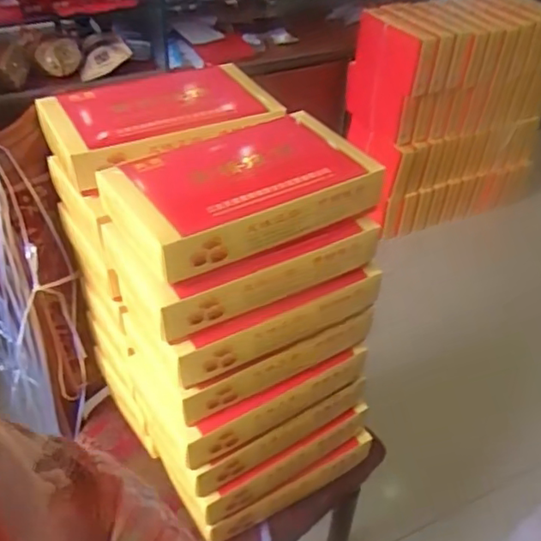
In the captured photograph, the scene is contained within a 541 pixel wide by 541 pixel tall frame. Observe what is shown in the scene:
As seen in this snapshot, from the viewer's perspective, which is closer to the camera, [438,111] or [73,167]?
[73,167]

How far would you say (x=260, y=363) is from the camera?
82.1 cm

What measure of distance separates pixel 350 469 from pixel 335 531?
0.961 feet

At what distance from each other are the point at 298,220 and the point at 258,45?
1.707 m

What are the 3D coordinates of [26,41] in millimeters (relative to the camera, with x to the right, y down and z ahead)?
(-765, -717, 1932)

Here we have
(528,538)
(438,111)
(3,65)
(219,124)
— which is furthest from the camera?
(438,111)

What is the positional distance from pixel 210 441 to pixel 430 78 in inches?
59.35

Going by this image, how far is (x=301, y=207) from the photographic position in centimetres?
73.2

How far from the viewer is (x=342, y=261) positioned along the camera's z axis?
0.801m

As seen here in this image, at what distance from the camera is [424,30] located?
1933 millimetres

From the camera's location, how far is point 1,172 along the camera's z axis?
904mm

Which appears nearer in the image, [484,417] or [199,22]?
[484,417]

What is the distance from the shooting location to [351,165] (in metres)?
0.812

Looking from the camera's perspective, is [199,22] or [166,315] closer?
[166,315]

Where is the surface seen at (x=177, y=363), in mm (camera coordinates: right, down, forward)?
(-112, 113, 748)

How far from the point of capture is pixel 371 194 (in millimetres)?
794

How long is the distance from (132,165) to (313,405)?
0.440m

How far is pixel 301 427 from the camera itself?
3.078 ft

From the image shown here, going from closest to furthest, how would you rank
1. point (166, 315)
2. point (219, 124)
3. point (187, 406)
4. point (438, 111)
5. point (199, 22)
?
1. point (166, 315)
2. point (187, 406)
3. point (219, 124)
4. point (438, 111)
5. point (199, 22)

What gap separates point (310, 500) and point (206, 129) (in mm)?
640

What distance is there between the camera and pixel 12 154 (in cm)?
95.0

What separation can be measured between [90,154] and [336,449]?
61.4cm

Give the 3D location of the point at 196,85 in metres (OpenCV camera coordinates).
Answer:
(-0.122, -0.306, 1.016)
